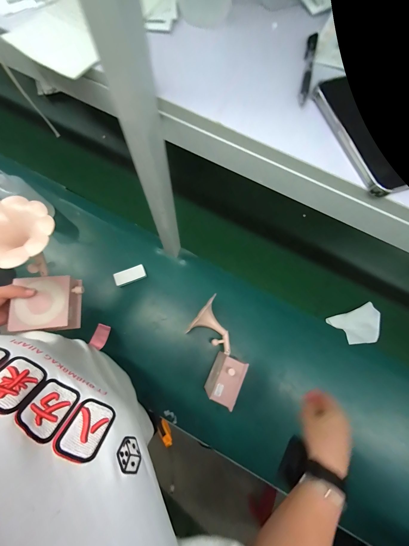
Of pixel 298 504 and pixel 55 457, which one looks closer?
pixel 55 457

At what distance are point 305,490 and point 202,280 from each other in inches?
20.96

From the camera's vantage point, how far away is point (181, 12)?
0.978 feet

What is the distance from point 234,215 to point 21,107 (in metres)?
0.956

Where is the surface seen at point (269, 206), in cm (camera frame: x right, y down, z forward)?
(20.5, -20.9, 66.6)

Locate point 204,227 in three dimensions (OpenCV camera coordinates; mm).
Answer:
(0, -145, 680)

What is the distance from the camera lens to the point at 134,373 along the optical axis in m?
0.646

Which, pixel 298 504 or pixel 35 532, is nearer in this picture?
pixel 35 532

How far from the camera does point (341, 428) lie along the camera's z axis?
36.0 cm

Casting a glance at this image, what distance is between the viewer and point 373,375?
730 millimetres

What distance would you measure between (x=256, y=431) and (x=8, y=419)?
0.560 meters

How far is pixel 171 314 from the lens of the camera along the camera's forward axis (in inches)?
26.79

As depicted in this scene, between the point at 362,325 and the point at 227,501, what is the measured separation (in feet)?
2.329

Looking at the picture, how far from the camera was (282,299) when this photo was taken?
28.08 inches

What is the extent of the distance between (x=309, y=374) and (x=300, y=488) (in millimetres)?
313

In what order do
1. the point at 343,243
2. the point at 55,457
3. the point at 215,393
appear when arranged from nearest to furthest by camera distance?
the point at 55,457, the point at 215,393, the point at 343,243

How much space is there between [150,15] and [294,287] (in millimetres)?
694

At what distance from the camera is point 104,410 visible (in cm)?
23.5

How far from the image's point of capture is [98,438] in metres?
0.212

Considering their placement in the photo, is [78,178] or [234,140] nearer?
[234,140]

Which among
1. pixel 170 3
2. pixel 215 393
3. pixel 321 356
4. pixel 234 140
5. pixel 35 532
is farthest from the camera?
pixel 321 356

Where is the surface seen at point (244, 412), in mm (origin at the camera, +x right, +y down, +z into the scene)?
(111, 388, 587)

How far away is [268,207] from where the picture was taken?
669 mm
